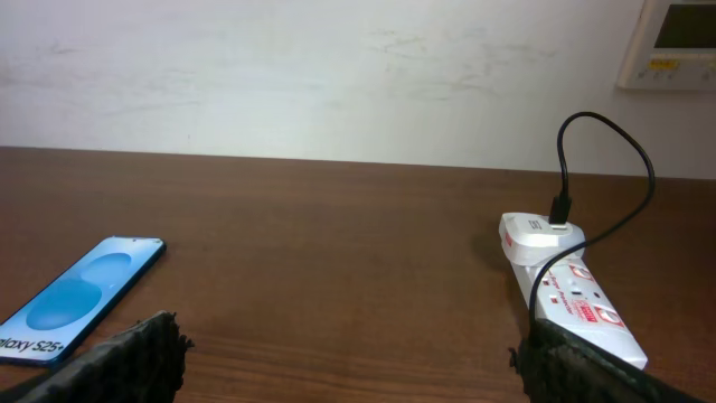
The phone seen at (46, 329) lies roughly 33.3 cm from the fingertips.
